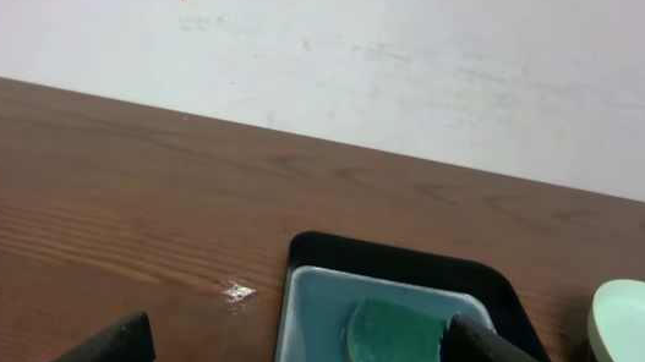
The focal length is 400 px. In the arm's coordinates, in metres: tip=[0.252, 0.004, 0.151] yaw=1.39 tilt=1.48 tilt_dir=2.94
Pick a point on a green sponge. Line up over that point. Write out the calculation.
Green sponge: pixel (395, 335)
Going straight down, the gripper lands: below the picture
Offset right in the picture ≈ 0.094 m
Offset up in the picture ≈ 0.121 m
Picture right, in the arm's axes = (cos(yaw), sin(yaw)) = (cos(1.39), sin(1.39)) = (0.180, 0.984)
Picture up, in the arm's axes = (-sin(yaw), cos(yaw)) = (-0.984, 0.180)
Move = offset right * picture right + offset up * picture up = 0.094 * (0.180, 0.984) + 0.121 * (-0.984, 0.180) = (-0.102, 0.114) m
Goal = tip + move = (0.252, 0.004) + (-0.102, 0.114) = (0.150, 0.118) m
Distance to move = sqrt((-0.102)^2 + 0.114^2) = 0.153 m
Lined up already (within 0.02 m)? 0.153 >= 0.02, so no
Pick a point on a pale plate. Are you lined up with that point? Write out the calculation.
Pale plate: pixel (637, 321)
Going straight down, the gripper lands: below the picture
Offset right in the picture ≈ 0.324 m
Offset up in the picture ≈ 0.170 m
Picture right, in the arm's axes = (cos(yaw), sin(yaw)) = (cos(1.39), sin(1.39)) = (0.180, 0.984)
Picture up, in the arm's axes = (-sin(yaw), cos(yaw)) = (-0.984, 0.180)
Move = offset right * picture right + offset up * picture up = 0.324 * (0.180, 0.984) + 0.170 * (-0.984, 0.180) = (-0.109, 0.349) m
Goal = tip + move = (0.252, 0.004) + (-0.109, 0.349) = (0.143, 0.353) m
Distance to move = sqrt((-0.109)^2 + 0.349^2) = 0.366 m
Lined up (within 0.02 m)? 0.366 >= 0.02, so no
